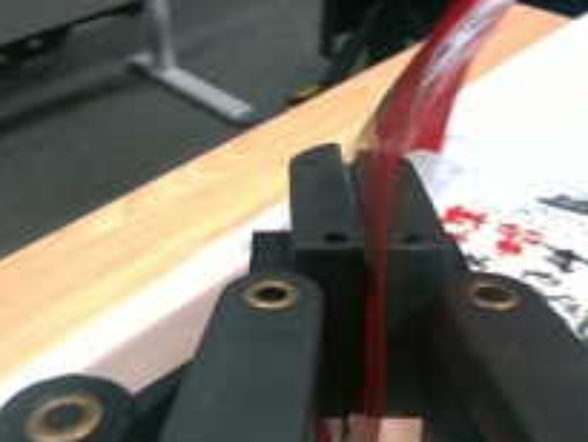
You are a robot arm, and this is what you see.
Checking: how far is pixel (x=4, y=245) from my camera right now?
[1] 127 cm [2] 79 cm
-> 1
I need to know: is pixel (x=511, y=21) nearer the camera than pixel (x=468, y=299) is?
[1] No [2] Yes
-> 1
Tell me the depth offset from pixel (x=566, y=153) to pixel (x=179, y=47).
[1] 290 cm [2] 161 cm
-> 2
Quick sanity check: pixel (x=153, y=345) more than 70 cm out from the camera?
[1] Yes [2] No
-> 2
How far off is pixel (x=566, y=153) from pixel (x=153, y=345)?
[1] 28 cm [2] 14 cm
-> 1
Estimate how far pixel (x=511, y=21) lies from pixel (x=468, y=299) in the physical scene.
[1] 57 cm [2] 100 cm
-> 1
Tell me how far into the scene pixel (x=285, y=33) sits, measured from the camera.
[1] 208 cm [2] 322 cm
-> 1
